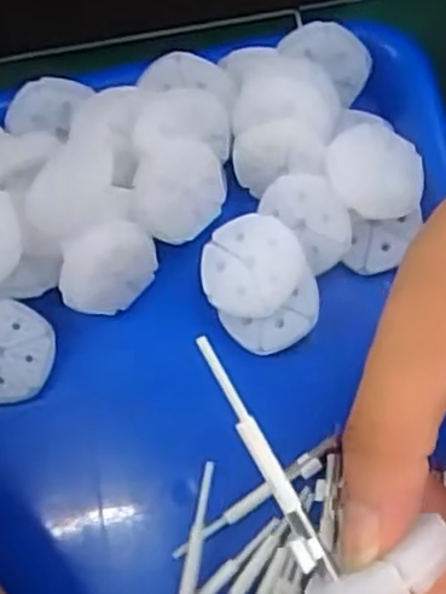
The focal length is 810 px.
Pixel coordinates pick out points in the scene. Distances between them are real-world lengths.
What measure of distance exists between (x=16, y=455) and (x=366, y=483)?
0.165 meters

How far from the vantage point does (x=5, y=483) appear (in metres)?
0.306

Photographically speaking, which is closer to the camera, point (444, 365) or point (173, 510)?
point (444, 365)

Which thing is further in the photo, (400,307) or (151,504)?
(151,504)

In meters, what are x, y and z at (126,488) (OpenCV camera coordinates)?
(-0.035, 0.072, 0.305)

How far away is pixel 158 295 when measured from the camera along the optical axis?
0.319m

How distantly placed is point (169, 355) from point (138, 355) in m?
0.012

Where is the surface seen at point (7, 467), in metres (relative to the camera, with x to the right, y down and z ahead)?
(-0.078, 0.063, 0.308)

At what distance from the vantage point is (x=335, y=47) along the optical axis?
0.317 metres

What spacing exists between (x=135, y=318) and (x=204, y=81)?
0.305 feet

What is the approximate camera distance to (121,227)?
0.985 feet

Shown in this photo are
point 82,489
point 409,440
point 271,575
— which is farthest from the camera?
point 82,489

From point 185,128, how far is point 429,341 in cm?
14.7

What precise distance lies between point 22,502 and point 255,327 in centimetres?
10.6

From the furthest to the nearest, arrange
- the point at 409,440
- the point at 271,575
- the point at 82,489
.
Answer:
the point at 82,489 > the point at 271,575 > the point at 409,440

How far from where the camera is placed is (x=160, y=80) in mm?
316

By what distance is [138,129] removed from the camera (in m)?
0.304

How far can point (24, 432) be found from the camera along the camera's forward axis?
312 mm

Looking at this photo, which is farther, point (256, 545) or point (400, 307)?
point (256, 545)

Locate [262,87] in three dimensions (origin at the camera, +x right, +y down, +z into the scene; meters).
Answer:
(0.016, -0.077, 0.306)

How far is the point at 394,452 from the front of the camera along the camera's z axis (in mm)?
184

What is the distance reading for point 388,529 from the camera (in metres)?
0.181

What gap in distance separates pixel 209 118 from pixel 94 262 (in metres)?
0.068
